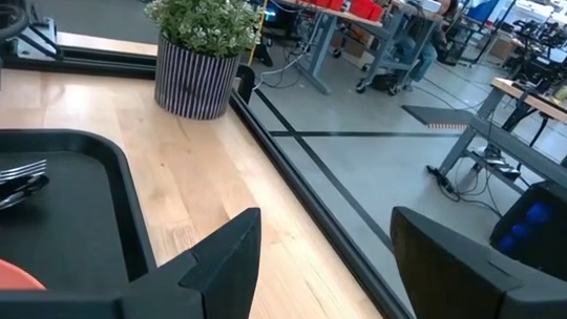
The distance between the camera and the point at [313, 76] comes out to 371.9 cm.
The distance between the camera and the point at [108, 79] comes out to 60.9 cm.
The distance between the camera and the point at [309, 2] comes out to 304.8 cm.
The distance between the camera and the point at [205, 211] comes out to 41.8 cm.
The distance between the camera and the point at [143, 216] comes out to 38.1 cm.
